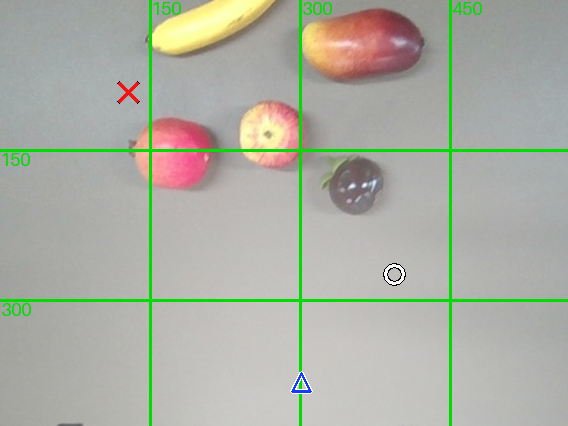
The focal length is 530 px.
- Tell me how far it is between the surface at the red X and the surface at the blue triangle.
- 15.7 in
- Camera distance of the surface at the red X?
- 23.9 in
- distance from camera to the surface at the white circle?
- 24.3 in
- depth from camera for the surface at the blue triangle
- 25.2 in
